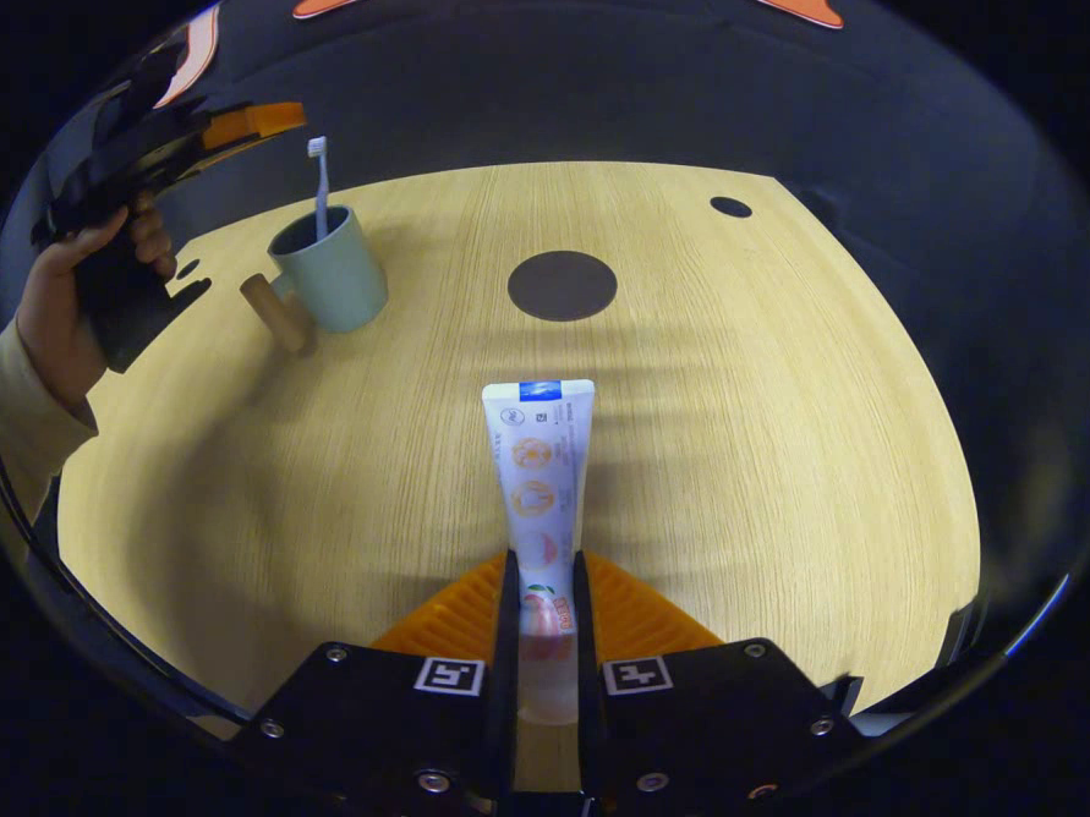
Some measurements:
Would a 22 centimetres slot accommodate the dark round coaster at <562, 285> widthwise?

Yes.

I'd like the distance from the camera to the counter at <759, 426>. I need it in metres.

0.242 metres.

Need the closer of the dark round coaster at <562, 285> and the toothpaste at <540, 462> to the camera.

The toothpaste.

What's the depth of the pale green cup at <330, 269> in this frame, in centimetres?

26.5 centimetres.

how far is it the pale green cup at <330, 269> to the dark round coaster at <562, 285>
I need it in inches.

7.7 inches.

